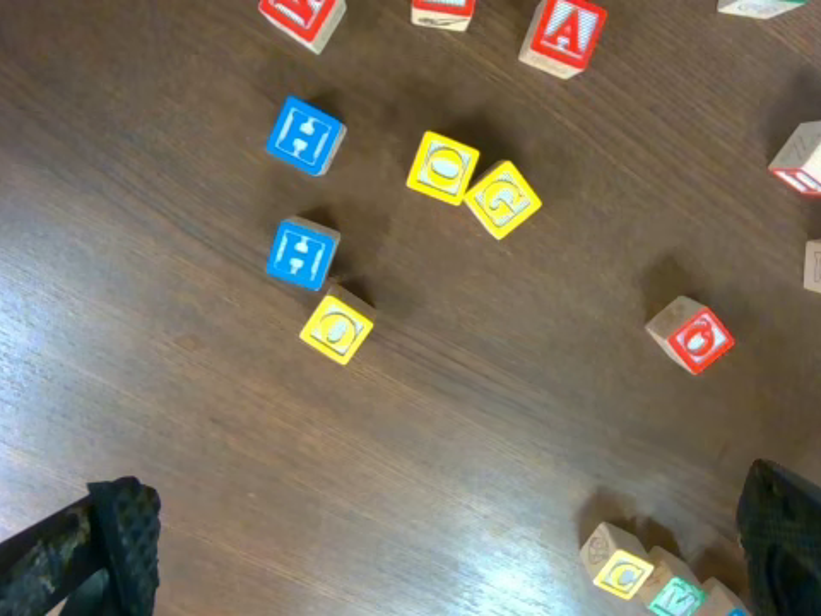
1. i need the depth for the small yellow block at 443,165
roughly 28.7 centimetres
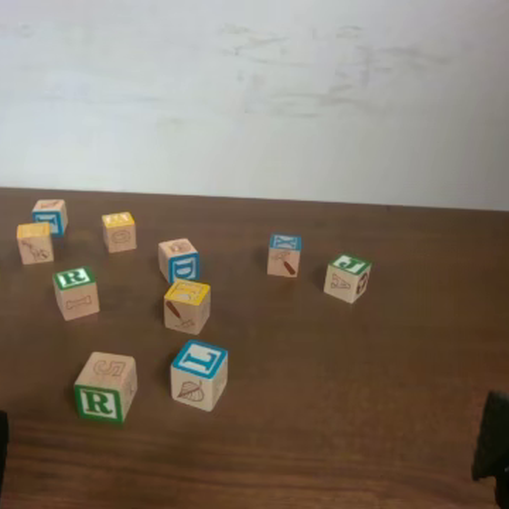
2. i need the depth for the wooden block at 106,379
roughly 28.9 centimetres
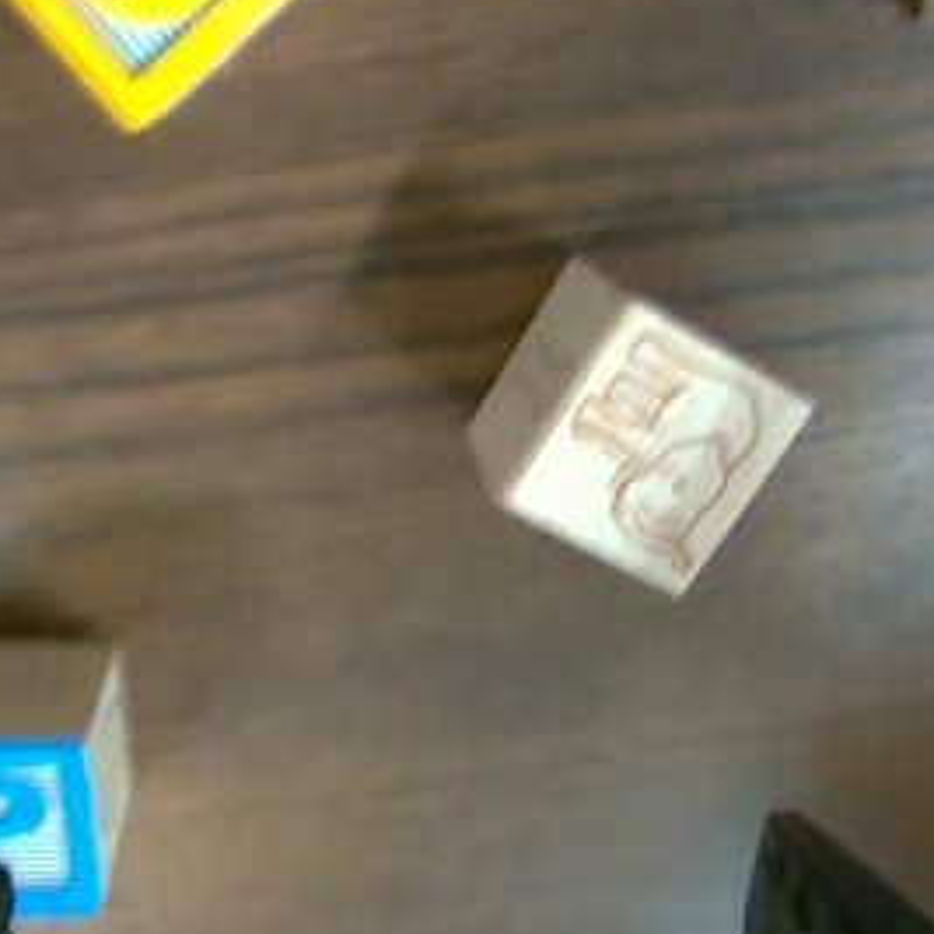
3. i need the depth for the wooden block at 634,428
roughly 14.6 centimetres
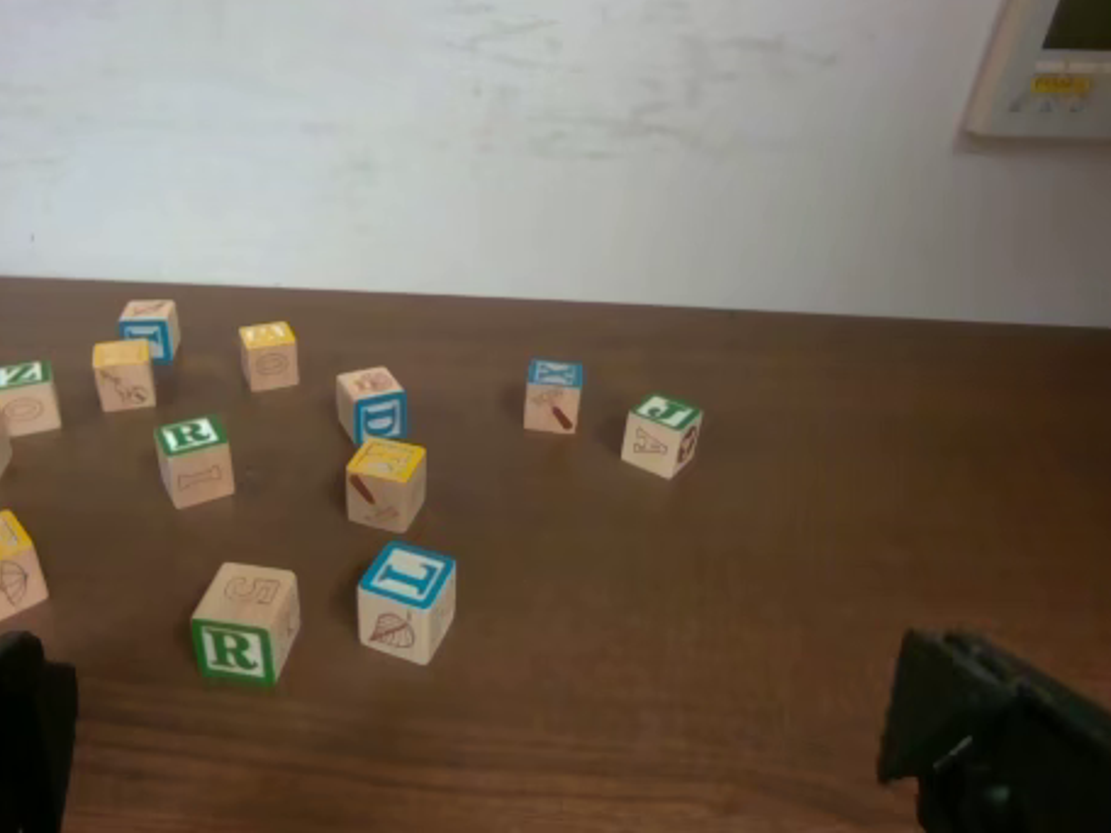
4. i need the depth for the wooden block at 247,612
roughly 28.8 centimetres
